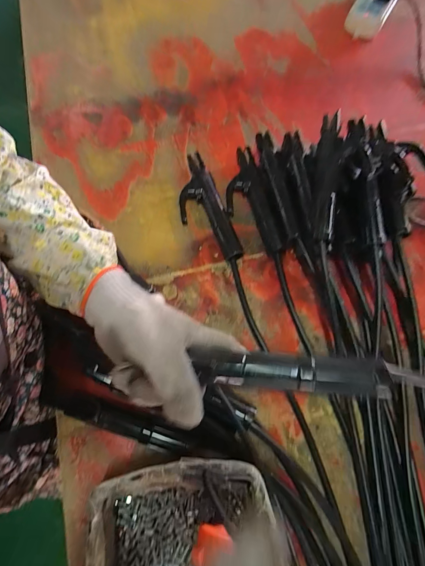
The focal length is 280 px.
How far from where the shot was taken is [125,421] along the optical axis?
1.035ft

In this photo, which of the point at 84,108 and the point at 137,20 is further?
the point at 137,20

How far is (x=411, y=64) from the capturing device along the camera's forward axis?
69.1cm

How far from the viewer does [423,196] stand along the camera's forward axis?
51.5cm

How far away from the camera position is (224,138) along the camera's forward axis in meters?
0.508

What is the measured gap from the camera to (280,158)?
1.512 ft

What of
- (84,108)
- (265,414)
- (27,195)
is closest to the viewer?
(27,195)

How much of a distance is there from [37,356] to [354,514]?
40.4cm

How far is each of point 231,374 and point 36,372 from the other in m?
0.233

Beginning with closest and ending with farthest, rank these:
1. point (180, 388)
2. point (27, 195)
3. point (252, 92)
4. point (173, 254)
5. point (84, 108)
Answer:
point (180, 388) < point (27, 195) < point (173, 254) < point (84, 108) < point (252, 92)

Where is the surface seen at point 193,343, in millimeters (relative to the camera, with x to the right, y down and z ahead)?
(-18, 53, 241)

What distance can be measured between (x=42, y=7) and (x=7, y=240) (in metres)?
0.695

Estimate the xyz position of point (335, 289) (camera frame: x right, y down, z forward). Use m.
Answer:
(0.161, 0.011, 0.399)

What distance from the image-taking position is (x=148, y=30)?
586 mm

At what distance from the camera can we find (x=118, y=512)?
287mm

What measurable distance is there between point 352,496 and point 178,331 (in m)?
0.299

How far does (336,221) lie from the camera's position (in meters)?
0.419

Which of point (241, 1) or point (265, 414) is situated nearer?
point (265, 414)

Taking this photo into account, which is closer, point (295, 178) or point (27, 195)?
point (27, 195)

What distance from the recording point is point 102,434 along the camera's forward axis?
330 millimetres

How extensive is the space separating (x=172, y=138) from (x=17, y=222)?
33.7cm

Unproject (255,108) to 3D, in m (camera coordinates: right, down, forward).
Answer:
(0.075, -0.328, 0.557)

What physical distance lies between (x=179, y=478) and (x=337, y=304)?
0.282 metres
